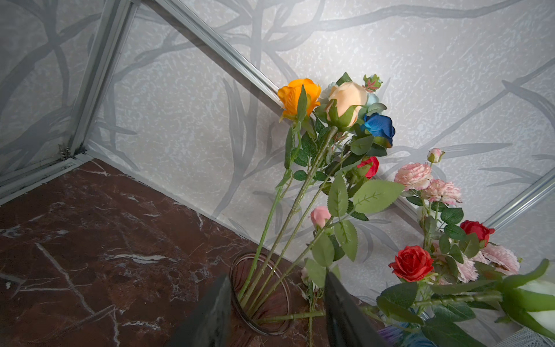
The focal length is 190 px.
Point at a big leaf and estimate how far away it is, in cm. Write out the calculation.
Pixel: (378, 193)
Opposite edges: (361, 212), (388, 181)
Apparent size = √((388 − 361)² + (212 − 181)²) = 41 px
Physical size ≈ 5.5 cm
Distance = focal length × physical size / apparent size = 190 × 5.5 / 41 = 25.5 cm
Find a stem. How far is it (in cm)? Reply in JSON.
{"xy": [334, 128], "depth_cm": 25.9}
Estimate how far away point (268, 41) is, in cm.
45.4
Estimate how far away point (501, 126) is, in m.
0.570
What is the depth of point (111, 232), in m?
0.386
